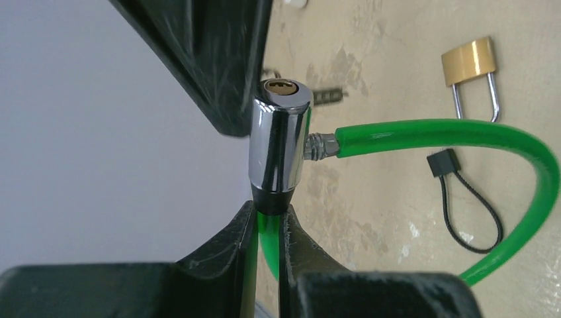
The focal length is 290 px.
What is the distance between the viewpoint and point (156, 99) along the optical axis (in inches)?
25.07

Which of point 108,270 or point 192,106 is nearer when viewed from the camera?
point 108,270

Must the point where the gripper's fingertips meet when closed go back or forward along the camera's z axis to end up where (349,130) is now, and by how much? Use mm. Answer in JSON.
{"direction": "back", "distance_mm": 34}

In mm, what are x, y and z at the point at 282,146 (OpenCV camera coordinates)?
(-1, -5, 99)

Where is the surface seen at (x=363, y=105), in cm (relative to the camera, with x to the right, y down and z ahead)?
(13.8, -9.8, 49.9)

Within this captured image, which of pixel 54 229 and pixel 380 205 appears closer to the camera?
pixel 380 205

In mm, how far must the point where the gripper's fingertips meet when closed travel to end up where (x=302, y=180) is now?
477

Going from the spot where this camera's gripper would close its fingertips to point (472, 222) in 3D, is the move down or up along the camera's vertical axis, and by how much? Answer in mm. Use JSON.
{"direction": "down", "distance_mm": 55}

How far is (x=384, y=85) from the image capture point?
46.8cm

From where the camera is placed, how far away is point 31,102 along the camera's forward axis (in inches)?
19.92

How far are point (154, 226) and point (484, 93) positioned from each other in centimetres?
69.2

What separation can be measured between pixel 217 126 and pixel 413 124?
80 millimetres

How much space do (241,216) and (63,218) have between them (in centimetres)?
62.7

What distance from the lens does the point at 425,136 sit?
0.391 ft

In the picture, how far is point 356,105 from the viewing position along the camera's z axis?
0.51m

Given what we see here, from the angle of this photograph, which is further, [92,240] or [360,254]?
[92,240]

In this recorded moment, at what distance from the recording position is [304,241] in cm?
9.1

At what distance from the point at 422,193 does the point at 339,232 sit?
0.592 feet

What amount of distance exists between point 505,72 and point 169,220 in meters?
0.70

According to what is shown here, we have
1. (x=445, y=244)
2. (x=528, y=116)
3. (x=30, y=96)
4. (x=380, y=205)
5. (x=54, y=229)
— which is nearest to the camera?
(x=528, y=116)

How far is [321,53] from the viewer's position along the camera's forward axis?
22.84 inches

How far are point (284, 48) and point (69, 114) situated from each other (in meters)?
0.47

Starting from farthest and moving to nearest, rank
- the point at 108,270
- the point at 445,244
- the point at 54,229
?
the point at 54,229
the point at 445,244
the point at 108,270

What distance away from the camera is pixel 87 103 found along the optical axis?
0.56 m

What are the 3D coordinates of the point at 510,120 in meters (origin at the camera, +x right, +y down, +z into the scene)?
(0.269, -0.048, 0.336)

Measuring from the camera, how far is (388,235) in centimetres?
45.8

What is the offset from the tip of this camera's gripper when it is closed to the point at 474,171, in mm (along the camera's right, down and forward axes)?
(253, -11, 216)
